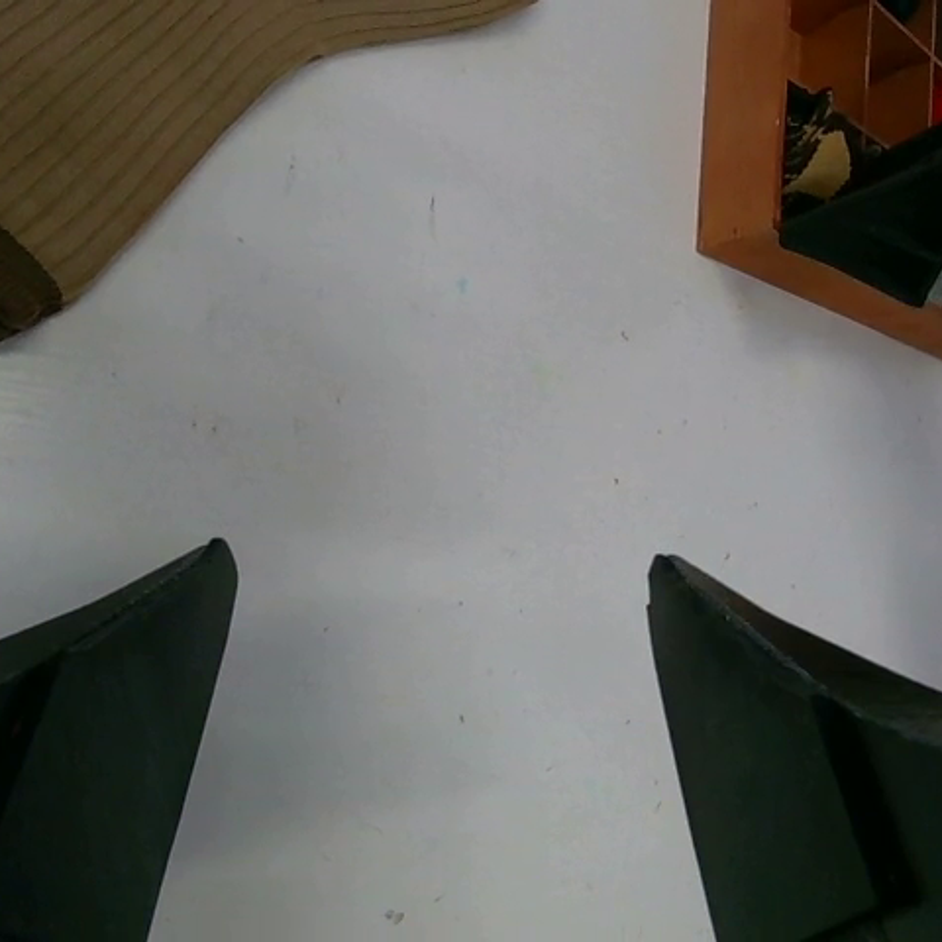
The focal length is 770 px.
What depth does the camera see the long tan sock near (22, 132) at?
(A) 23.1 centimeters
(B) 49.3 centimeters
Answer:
(A) 23.1 centimeters
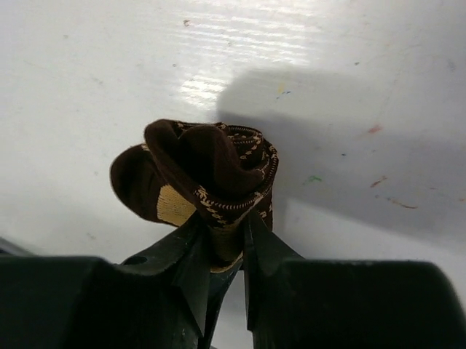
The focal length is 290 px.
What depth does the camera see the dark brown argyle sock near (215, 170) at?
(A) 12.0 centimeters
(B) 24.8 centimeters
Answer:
(A) 12.0 centimeters
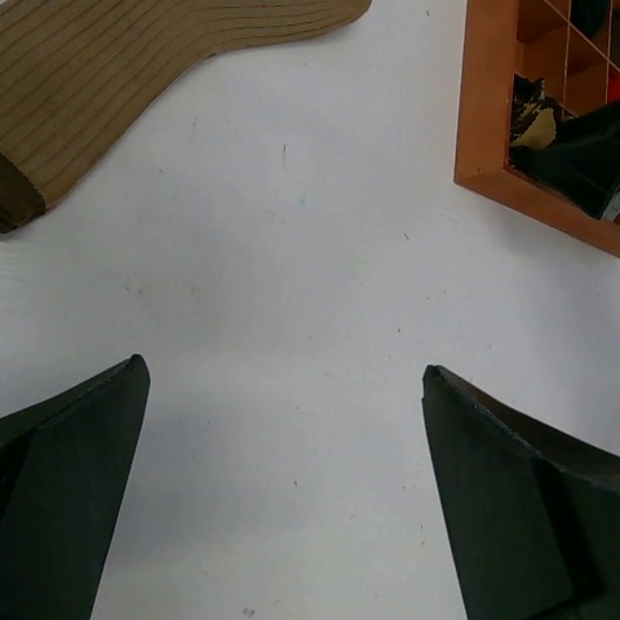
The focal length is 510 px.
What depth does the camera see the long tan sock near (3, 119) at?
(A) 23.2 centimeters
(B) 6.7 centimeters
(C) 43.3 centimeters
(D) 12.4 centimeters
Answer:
(A) 23.2 centimeters
